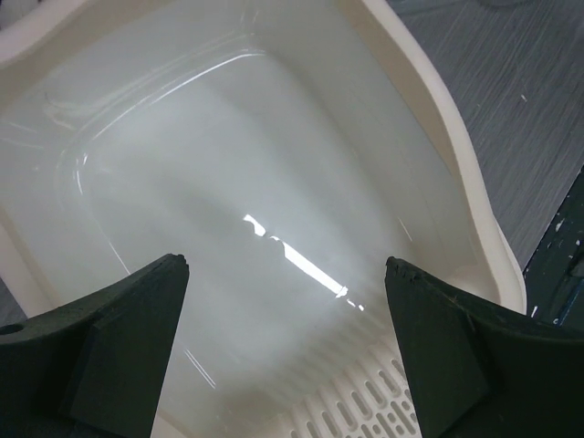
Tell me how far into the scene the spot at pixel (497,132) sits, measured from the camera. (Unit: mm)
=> 364 mm
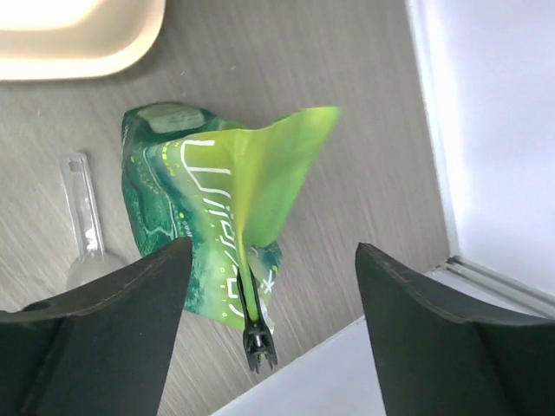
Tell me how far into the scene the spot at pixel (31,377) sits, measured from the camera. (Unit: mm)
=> 57 mm
